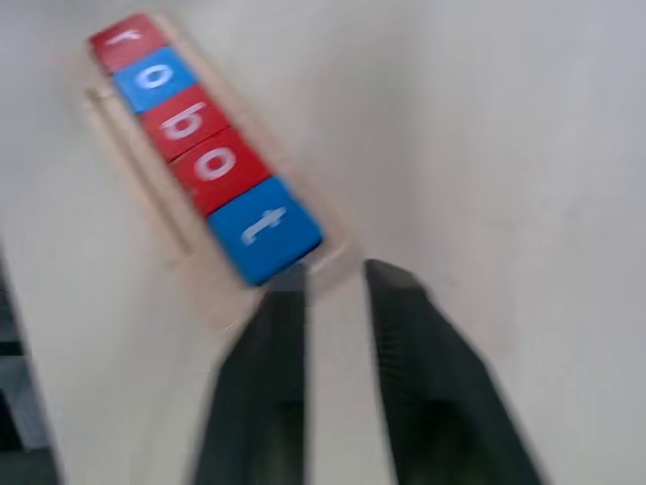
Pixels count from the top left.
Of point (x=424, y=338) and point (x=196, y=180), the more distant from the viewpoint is point (x=196, y=180).
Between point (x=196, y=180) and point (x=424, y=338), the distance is 123 millimetres.
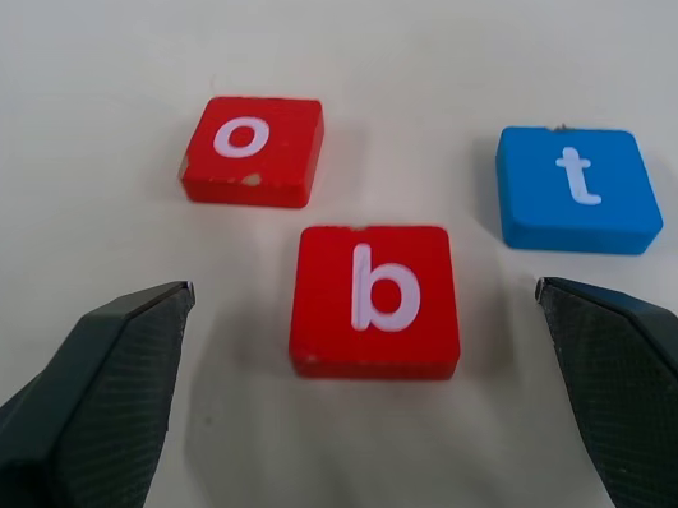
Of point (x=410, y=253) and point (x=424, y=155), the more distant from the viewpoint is point (x=424, y=155).
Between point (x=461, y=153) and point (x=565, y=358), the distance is 61 millimetres.
